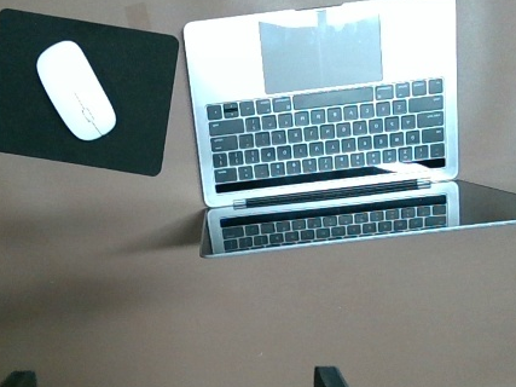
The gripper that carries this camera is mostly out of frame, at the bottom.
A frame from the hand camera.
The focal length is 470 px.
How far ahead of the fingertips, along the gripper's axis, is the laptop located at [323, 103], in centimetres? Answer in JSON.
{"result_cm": 38.5}
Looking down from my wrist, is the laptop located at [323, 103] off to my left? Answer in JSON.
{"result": false}
